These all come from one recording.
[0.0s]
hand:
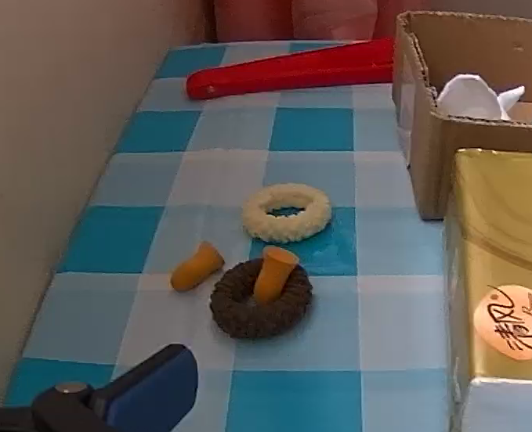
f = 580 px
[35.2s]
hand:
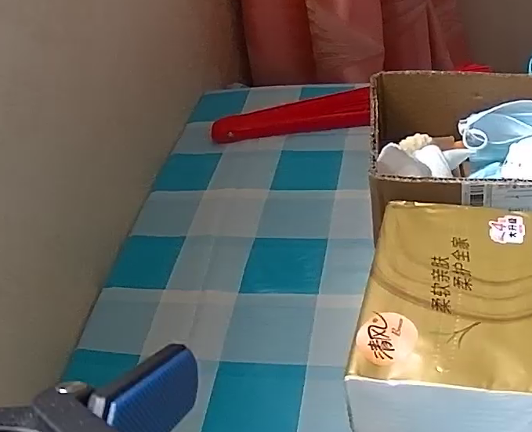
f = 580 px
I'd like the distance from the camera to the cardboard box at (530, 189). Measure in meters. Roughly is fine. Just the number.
0.34

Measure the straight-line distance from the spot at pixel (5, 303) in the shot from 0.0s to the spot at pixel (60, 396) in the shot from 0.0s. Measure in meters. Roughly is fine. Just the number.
0.19

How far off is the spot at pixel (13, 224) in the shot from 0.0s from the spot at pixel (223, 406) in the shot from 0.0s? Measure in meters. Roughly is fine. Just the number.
0.13

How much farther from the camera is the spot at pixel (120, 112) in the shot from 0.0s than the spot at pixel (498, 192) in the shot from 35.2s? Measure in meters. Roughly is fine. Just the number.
0.06

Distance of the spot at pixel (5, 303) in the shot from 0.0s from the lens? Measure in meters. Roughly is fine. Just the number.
0.26

